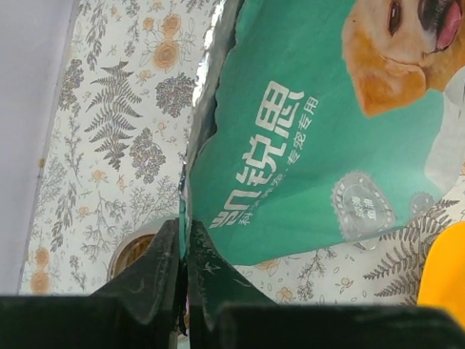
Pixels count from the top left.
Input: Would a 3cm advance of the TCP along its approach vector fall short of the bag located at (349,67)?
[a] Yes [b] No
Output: a
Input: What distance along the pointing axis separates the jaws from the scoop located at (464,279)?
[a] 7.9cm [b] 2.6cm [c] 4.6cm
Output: a
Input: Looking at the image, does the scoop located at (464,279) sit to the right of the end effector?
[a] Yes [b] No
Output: a
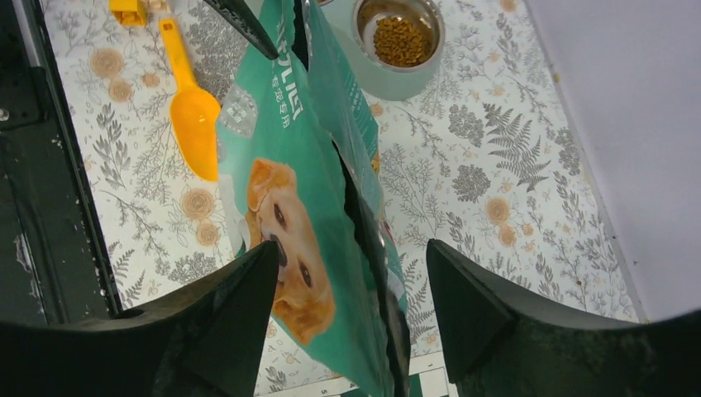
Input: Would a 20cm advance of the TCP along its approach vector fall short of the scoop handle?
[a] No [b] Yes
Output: b
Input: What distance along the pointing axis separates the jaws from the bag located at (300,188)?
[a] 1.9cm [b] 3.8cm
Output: b
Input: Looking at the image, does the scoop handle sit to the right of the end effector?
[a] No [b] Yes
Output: a
